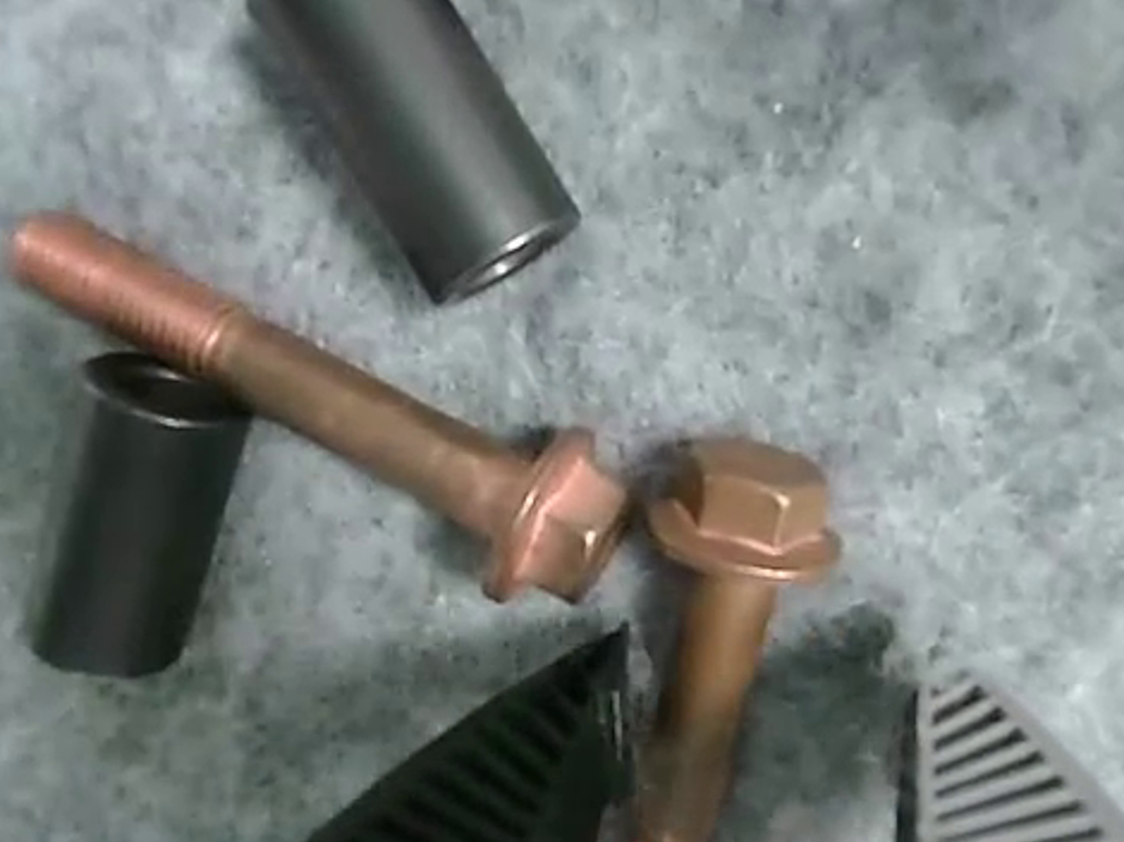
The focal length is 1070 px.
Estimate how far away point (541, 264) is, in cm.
11.9
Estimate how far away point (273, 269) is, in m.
0.12
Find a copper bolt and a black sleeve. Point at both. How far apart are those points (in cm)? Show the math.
Copper bolt: at (706, 711), depth ≈ 12.2 cm
Black sleeve: at (139, 520), depth ≈ 11.8 cm
Offset in the image plane ≈ 6.6 cm
Depth offset = 12.2 − 11.8 = 0.4 cm
Distance = √(offset in the image plane² + depth offset²) = √(6.6² + 0.4²) = 6.6 cm
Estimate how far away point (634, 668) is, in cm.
13.0
